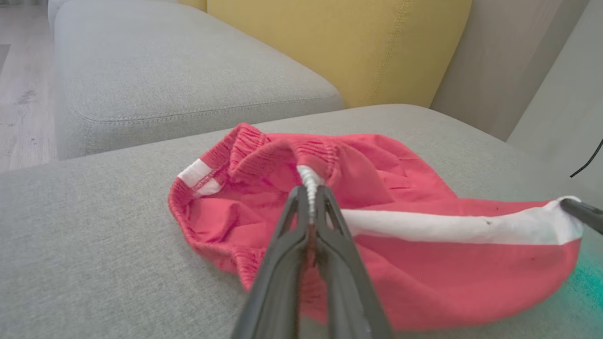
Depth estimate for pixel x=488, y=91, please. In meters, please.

Depth: 0.741 m.

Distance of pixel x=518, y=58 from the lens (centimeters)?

I'd estimate 66.7 cm.

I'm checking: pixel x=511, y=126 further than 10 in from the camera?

yes

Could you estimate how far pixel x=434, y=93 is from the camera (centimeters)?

About 82.1 cm.

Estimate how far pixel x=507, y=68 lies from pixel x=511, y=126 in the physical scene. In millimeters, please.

Just about 262 mm.

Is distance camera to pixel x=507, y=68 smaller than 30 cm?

no

